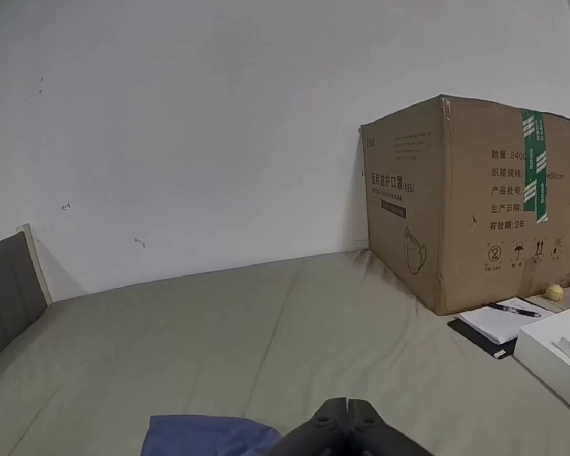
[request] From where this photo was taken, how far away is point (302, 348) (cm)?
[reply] 57 cm
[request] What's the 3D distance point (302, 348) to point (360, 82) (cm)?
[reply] 99 cm
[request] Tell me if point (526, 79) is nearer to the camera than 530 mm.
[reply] no
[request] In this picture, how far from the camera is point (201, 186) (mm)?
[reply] 1132 mm
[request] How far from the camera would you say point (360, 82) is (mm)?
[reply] 1073 mm
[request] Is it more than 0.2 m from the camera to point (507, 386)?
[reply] yes
